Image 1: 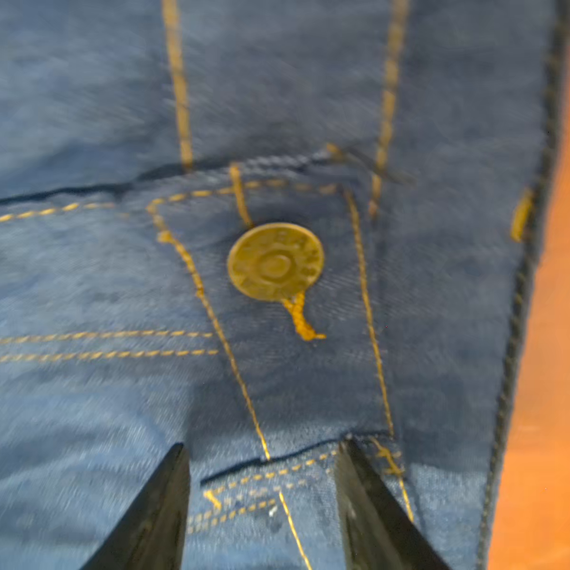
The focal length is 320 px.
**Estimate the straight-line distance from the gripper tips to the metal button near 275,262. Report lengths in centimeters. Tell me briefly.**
It measures 5.7 cm.

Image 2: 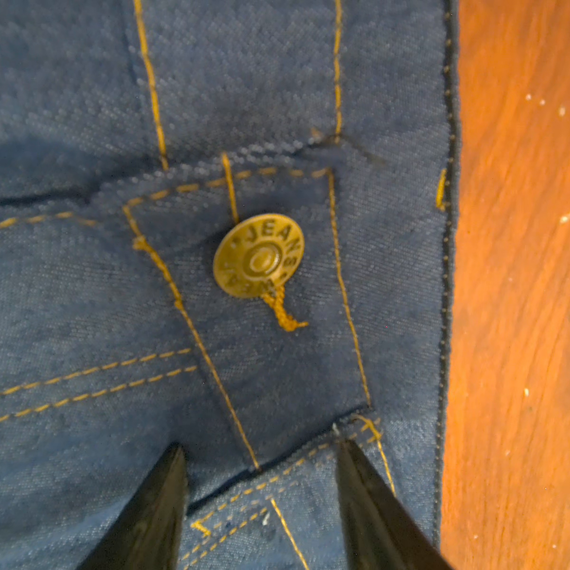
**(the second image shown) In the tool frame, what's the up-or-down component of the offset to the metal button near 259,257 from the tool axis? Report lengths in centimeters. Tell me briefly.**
Should be 5.9 cm up.

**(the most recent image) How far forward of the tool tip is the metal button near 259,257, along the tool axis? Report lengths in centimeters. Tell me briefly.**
Around 0.5 cm to go.

